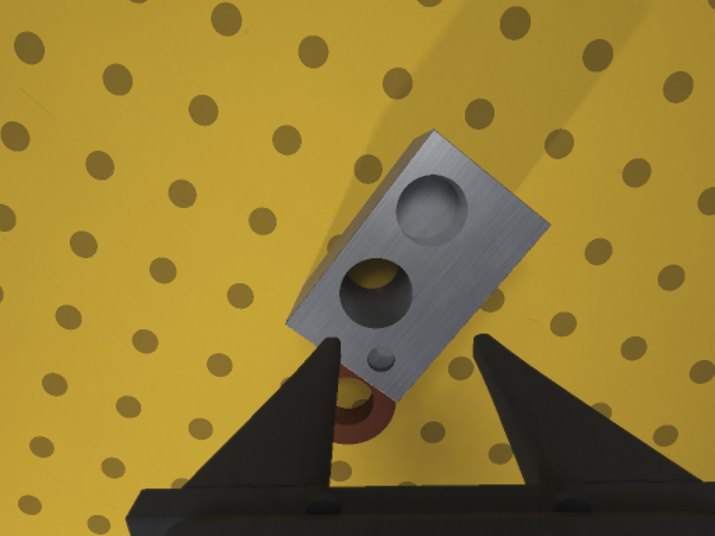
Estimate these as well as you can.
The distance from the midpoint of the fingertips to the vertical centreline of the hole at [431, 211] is 35 millimetres.
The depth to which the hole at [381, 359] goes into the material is 4 millimetres.
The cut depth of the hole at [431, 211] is 23 millimetres.
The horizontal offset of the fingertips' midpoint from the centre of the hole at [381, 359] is 39 millimetres.
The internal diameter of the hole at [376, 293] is 33 millimetres.
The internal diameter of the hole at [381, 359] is 13 millimetres.
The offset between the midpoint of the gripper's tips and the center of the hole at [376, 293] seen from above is 9 millimetres.
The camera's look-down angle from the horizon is 77 deg.
